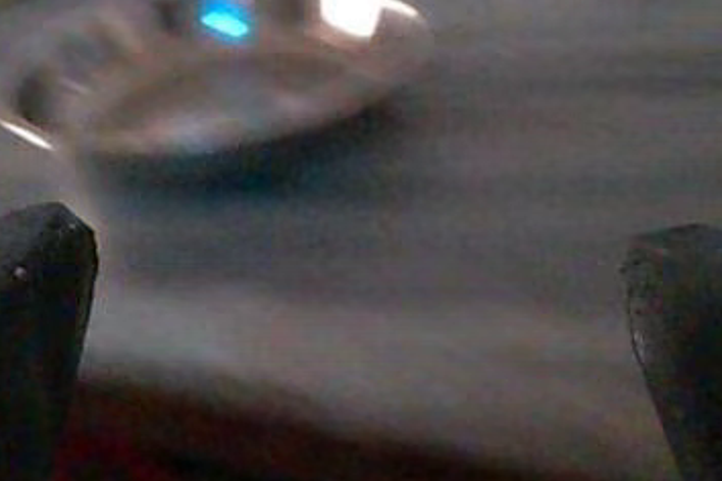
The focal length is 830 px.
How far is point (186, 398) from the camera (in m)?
0.184
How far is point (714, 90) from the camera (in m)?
0.258
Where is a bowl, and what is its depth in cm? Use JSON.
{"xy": [200, 74], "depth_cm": 31.1}
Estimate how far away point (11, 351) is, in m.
0.074
